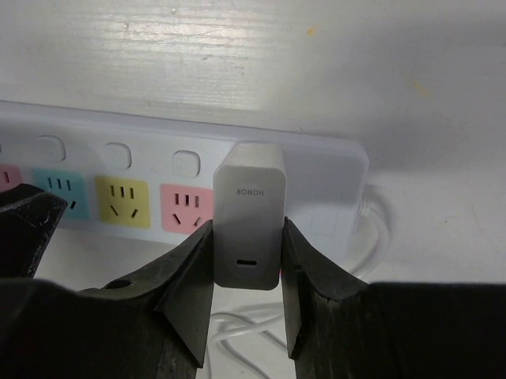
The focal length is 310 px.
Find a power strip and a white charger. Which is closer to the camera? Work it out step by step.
Power strip: at (132, 175), depth: about 18.3 cm
White charger: at (250, 178), depth: about 11.7 cm
Comparison: 11.7 < 18.3
Answer: white charger
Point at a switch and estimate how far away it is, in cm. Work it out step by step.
Position in the image: (185, 162)
Edges: (172, 164), (199, 164)
Size in the image = 199 - 172 = 27 px
Physical size: about 1.6 cm
Depth = focal length * physical size / size in the image = 310 * 1.6 / 27 = 18.4 cm
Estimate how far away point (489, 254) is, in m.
0.214
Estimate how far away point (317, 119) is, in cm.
18.9
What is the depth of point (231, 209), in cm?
12.1
